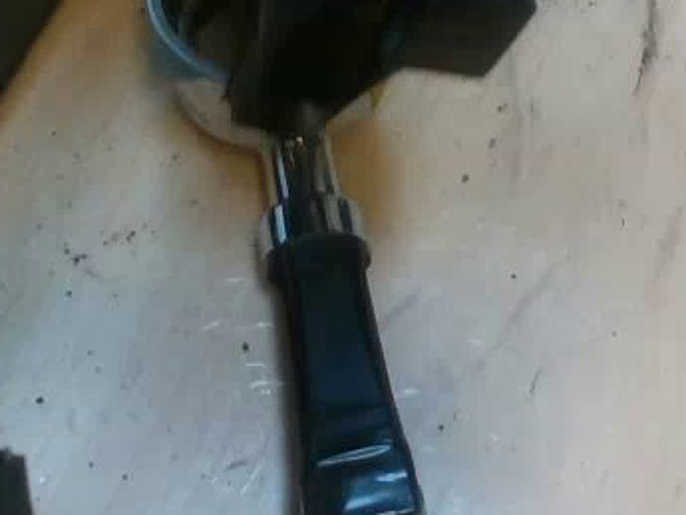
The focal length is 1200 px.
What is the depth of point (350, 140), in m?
0.324
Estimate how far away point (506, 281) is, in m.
0.313
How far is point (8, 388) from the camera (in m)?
0.288
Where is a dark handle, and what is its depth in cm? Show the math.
Location: (360, 492)
Edges: (295, 396), (386, 376)
Apparent span = √((386 - 295)² + (396 - 376)²) = 93 px
Physical span ≈ 2.1 cm
Depth = focal length × physical span / apparent span = 1200 × 2.1 / 93 = 27.1 cm
